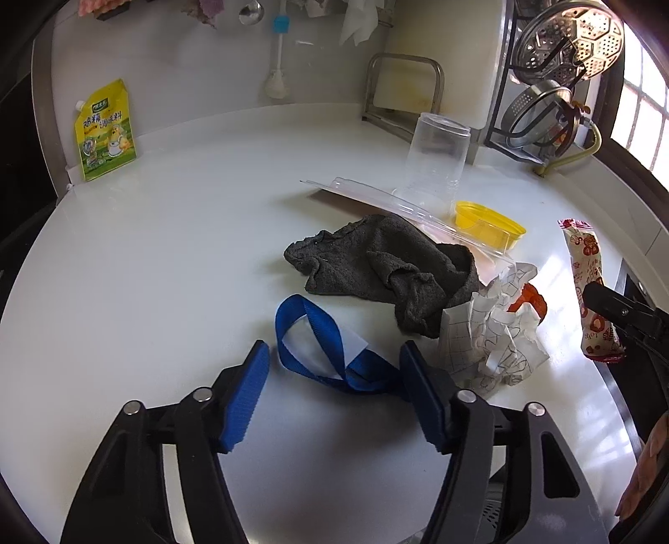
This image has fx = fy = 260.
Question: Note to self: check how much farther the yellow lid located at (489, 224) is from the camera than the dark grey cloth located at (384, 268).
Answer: 0.034 meters

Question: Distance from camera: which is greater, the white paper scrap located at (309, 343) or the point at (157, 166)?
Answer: the point at (157, 166)

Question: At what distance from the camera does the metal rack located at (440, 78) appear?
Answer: 0.278 meters

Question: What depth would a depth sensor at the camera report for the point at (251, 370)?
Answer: 0.091 meters

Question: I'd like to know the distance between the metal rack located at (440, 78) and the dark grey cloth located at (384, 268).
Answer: 0.355 meters

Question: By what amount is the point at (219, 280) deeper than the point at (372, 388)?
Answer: 0.048 meters

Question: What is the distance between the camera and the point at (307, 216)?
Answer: 0.219 meters

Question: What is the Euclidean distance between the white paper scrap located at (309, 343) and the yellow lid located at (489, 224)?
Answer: 0.172 meters

